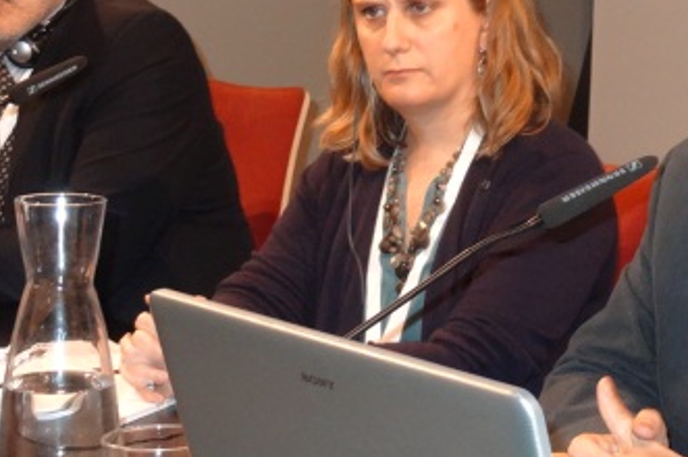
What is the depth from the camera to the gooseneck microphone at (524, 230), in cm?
145.2
